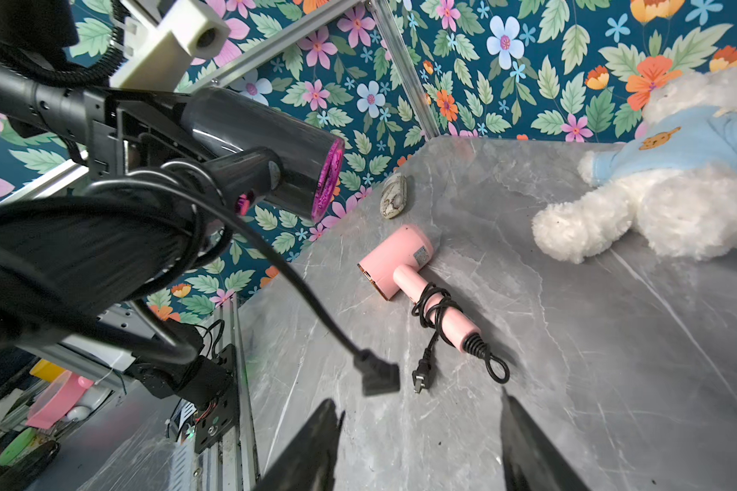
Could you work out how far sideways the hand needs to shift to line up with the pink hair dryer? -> 3.0 cm left
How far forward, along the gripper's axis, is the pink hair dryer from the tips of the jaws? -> About 33.4 cm
